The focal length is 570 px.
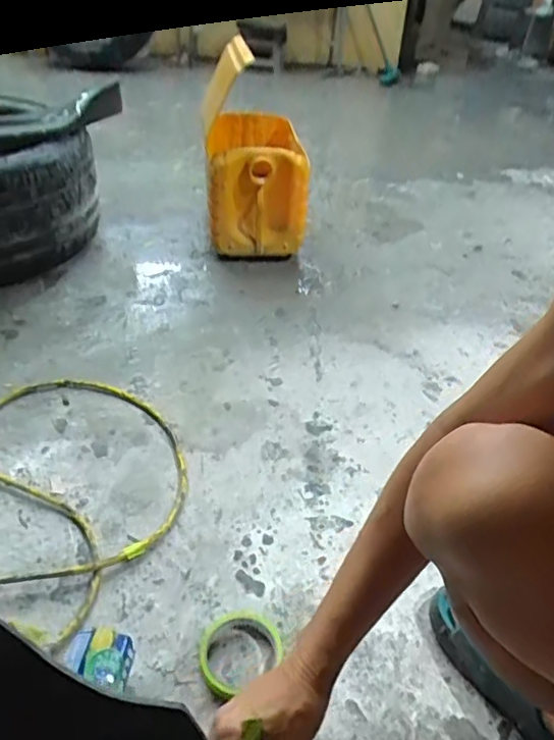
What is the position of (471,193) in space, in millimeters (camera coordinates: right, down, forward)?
(609, -554, 1791)

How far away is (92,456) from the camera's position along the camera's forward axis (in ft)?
2.772

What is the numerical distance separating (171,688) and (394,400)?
57.7 cm

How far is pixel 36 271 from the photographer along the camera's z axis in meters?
1.172

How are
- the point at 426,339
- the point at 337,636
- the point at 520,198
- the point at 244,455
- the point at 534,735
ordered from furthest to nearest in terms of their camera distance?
the point at 520,198 > the point at 426,339 > the point at 244,455 > the point at 534,735 > the point at 337,636

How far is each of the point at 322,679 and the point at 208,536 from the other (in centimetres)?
32.6

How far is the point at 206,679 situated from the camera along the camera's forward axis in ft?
2.011

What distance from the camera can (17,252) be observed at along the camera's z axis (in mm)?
1139

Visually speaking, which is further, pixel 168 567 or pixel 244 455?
pixel 244 455

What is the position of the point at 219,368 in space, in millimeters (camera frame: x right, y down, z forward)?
(-104, -3, 1027)

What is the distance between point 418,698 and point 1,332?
0.907 metres

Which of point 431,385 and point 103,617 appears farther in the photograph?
point 431,385

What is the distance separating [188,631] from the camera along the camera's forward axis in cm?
65.8

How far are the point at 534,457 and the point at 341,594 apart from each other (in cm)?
21.9

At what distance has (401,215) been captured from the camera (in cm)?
158.8

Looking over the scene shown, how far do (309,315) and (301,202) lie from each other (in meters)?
0.259

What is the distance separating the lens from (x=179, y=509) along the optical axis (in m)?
0.786

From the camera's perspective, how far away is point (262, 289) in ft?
4.214

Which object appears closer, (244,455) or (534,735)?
(534,735)

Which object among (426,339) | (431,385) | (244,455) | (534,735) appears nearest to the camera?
(534,735)

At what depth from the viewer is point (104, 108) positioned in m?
1.475

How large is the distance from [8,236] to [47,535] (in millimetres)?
677

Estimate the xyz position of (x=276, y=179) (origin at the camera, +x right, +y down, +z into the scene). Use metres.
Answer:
(-0.001, -0.412, 1.239)
